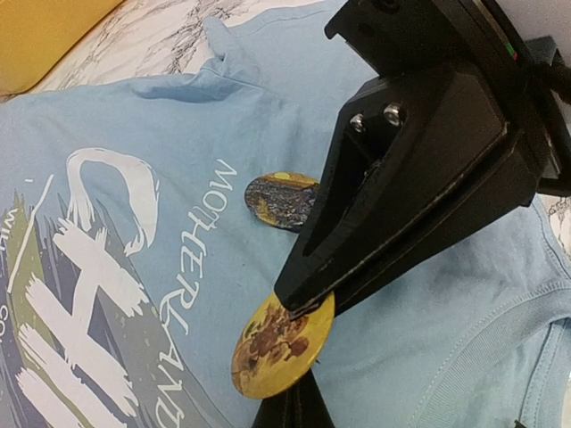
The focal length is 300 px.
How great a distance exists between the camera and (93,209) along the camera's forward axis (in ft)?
0.549

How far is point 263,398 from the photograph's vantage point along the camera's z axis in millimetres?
71

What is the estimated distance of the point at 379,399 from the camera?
4.45 inches

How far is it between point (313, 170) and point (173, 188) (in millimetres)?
82

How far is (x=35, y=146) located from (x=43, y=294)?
150 mm

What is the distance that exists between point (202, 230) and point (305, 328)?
0.094m

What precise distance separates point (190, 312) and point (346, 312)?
75 millimetres

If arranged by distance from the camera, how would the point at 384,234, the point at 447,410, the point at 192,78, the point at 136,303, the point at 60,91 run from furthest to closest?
1. the point at 60,91
2. the point at 192,78
3. the point at 136,303
4. the point at 447,410
5. the point at 384,234

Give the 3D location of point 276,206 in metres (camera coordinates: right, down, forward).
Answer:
(-0.008, -0.007, 0.152)

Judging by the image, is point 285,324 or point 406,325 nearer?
point 285,324

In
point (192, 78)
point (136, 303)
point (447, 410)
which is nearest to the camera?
point (447, 410)

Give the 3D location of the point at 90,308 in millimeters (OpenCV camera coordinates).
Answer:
(-114, 50, 141)

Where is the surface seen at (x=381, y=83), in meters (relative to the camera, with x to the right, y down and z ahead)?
(0.032, -0.048, 0.095)

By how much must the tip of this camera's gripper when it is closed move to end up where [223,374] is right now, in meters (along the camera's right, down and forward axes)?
(-0.032, 0.018, 0.030)

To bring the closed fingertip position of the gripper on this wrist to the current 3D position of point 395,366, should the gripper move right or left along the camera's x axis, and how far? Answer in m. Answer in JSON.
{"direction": "right", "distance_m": 0.046}

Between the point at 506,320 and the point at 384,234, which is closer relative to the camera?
the point at 384,234

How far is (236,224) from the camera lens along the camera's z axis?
0.155 metres

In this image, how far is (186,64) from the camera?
0.226 m

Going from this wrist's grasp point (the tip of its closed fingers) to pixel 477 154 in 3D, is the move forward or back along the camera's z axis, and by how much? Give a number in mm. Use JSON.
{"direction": "back", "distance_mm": 29}

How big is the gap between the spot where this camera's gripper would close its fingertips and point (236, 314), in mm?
51

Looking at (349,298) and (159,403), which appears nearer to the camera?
(349,298)

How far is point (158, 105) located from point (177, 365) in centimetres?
17.9

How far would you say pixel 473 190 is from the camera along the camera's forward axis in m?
0.068

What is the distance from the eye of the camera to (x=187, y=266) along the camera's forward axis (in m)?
0.147

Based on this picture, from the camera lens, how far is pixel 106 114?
0.206 meters

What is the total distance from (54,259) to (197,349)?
0.392 ft

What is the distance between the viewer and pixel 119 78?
23.1 cm
